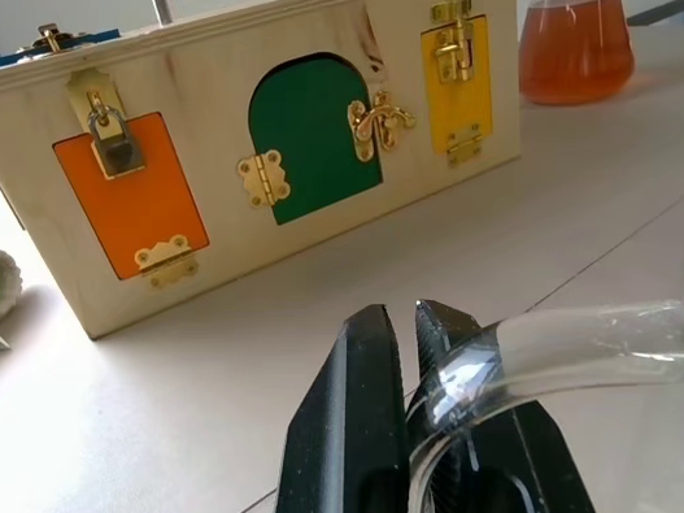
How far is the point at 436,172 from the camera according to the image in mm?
337

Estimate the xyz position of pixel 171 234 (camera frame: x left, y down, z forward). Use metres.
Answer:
(0.087, -0.011, 0.264)

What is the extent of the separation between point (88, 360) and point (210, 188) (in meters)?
0.105

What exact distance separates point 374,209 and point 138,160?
0.140 m

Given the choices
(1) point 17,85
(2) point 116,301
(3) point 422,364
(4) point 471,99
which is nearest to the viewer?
(3) point 422,364

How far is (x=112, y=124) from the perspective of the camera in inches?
9.14

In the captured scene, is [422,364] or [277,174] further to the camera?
[277,174]

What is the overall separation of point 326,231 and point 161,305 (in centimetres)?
10.3

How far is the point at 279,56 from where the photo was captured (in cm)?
25.9

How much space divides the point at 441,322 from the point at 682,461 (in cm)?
11.0

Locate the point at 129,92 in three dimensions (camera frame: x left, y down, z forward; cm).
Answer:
(9.6, -7.3, 23.2)

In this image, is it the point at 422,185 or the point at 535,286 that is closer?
the point at 535,286

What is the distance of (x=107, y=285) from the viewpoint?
25.8 cm

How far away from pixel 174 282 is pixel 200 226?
1.33 inches

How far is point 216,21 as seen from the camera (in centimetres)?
24.0

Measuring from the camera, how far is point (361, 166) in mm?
306

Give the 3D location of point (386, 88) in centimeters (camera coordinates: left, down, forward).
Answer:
(-2.5, -9.6, 29.7)

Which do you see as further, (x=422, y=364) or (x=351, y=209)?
(x=351, y=209)

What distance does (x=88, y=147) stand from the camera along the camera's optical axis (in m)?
0.232

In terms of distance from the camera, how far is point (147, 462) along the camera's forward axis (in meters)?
0.187

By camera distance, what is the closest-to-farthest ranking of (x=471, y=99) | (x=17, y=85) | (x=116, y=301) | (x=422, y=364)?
(x=422, y=364), (x=17, y=85), (x=116, y=301), (x=471, y=99)

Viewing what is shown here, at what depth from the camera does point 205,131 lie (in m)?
0.254

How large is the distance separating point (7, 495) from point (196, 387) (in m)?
0.078
